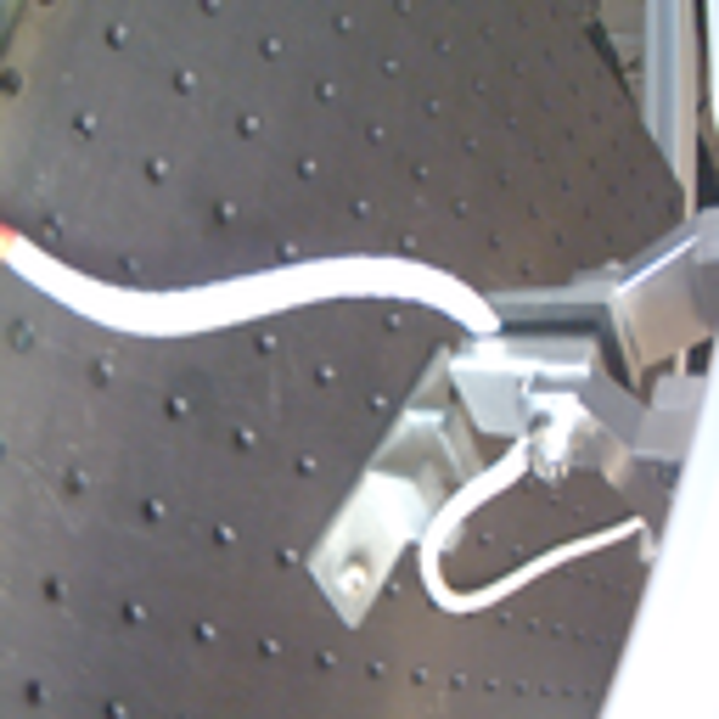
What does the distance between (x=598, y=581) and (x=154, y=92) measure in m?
0.30

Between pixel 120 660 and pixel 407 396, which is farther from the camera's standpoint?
pixel 407 396

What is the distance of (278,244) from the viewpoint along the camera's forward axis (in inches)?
7.66

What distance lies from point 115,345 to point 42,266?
0.03 meters

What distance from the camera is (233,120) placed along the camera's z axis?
18.5 centimetres

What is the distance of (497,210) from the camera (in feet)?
0.86

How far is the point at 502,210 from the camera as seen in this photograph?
0.27 m

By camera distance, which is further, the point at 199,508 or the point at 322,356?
the point at 322,356

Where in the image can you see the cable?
(255, 289)

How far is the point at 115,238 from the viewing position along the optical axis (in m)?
0.16

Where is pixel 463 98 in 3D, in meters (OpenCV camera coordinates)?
(0.049, -0.087, 0.251)

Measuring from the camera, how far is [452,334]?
243mm

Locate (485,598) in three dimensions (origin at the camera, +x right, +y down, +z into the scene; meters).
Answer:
(0.059, 0.081, 0.252)

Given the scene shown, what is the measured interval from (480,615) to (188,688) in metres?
0.14

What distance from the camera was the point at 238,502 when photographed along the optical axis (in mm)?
184

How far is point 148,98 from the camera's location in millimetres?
168

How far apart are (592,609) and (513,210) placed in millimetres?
178

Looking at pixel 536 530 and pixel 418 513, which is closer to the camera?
pixel 418 513
